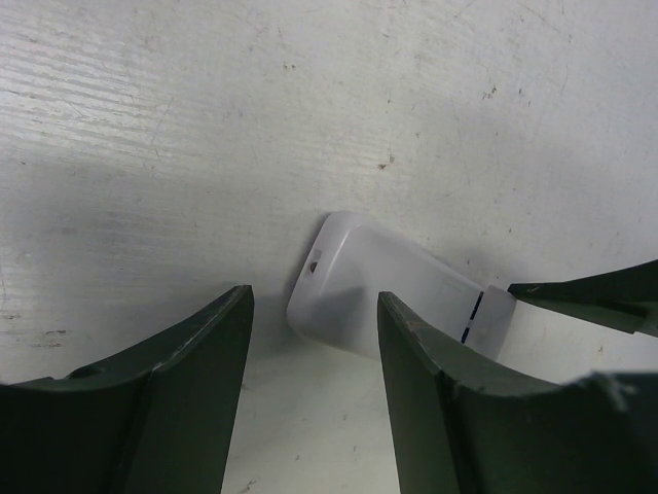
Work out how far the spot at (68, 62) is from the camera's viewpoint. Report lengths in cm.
about 11.5 cm

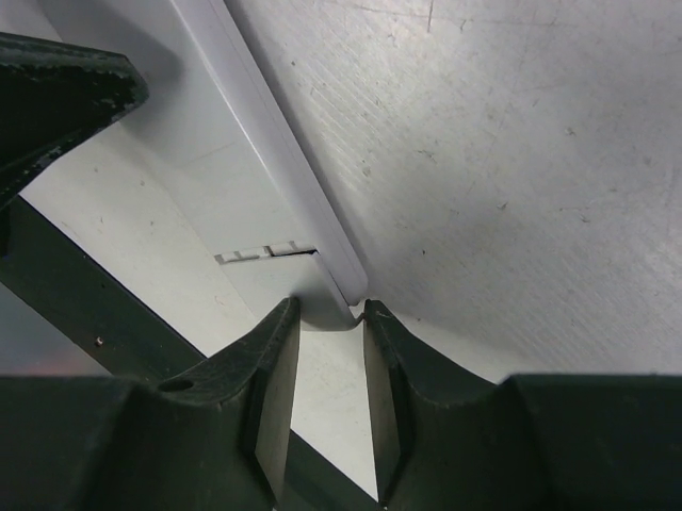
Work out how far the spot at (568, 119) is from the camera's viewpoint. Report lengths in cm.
about 9.4 cm

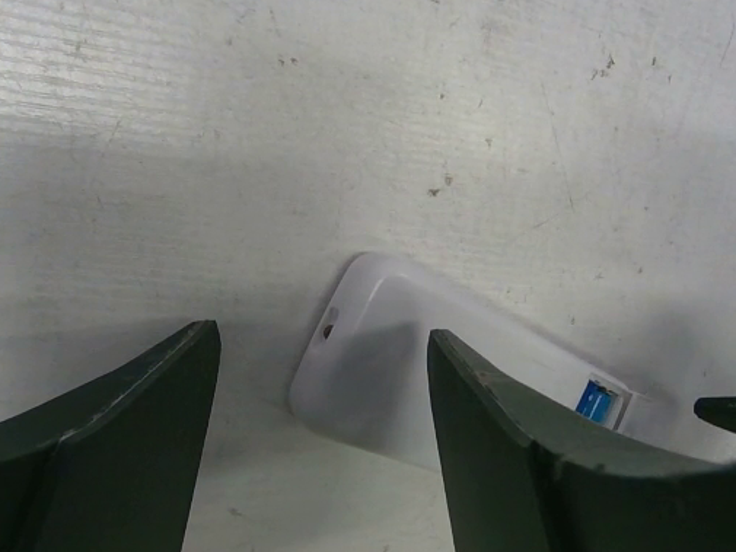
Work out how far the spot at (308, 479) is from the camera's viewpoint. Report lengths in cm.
about 17.5 cm

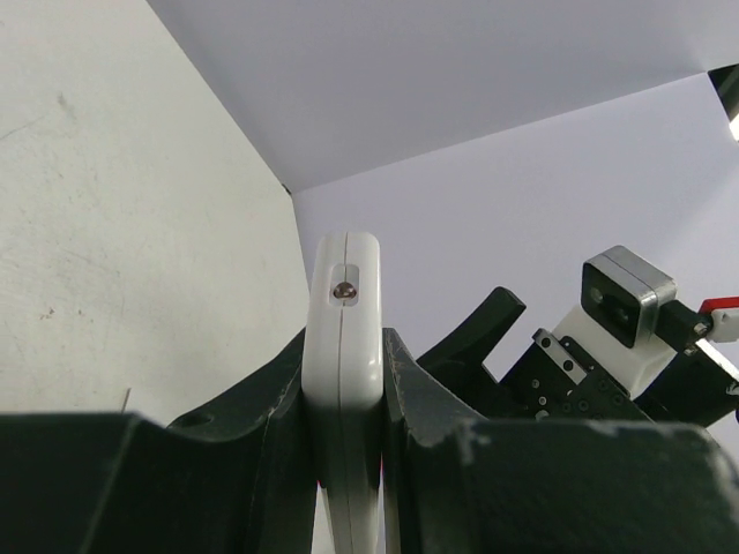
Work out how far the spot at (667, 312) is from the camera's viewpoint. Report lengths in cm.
about 22.0 cm

